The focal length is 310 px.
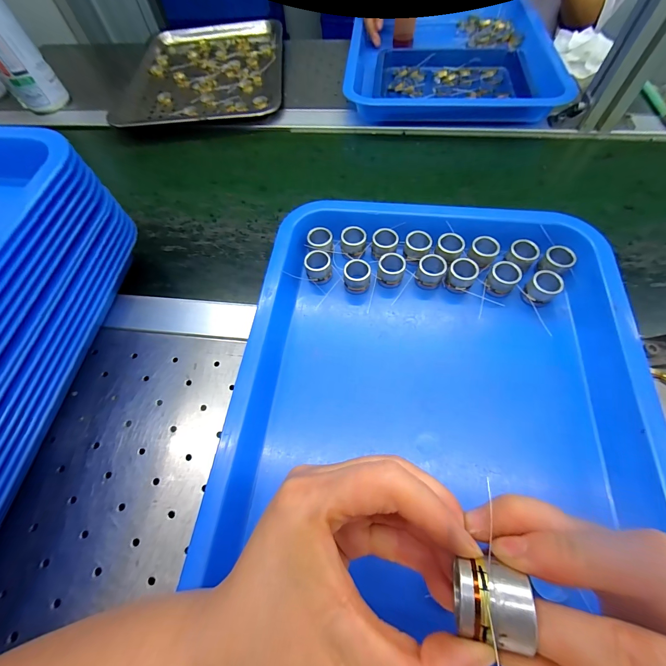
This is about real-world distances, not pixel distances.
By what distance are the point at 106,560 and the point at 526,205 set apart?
0.515 meters

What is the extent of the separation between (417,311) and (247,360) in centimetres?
15.9

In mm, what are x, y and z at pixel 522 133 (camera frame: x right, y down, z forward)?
(254, -268, 422)

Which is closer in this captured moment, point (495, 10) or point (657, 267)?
point (657, 267)

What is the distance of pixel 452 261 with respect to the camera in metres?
0.288

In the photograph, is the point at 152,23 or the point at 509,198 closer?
the point at 509,198

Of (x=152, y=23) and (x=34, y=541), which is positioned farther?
(x=152, y=23)

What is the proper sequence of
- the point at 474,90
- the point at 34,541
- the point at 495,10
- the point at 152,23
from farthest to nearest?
the point at 152,23 > the point at 495,10 > the point at 474,90 > the point at 34,541

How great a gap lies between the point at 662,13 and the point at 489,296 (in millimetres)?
340

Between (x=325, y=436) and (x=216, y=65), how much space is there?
643 mm

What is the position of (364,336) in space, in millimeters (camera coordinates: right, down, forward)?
(28, 4, 285)

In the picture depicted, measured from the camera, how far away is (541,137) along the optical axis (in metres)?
0.424

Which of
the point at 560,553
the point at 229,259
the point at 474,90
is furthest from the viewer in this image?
the point at 474,90

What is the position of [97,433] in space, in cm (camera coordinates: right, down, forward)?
(-19.5, 8.3, 26.0)

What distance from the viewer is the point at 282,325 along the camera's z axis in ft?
0.926

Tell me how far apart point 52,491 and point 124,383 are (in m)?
0.090

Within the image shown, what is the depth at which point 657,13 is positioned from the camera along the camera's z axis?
1.039ft

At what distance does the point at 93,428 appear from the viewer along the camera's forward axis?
0.859 ft

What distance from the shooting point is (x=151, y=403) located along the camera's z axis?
26.9 centimetres

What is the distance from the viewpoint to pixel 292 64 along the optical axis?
0.516 meters

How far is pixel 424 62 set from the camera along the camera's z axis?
0.482 metres

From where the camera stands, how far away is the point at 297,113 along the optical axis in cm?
46.6

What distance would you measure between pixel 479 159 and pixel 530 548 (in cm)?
43.2
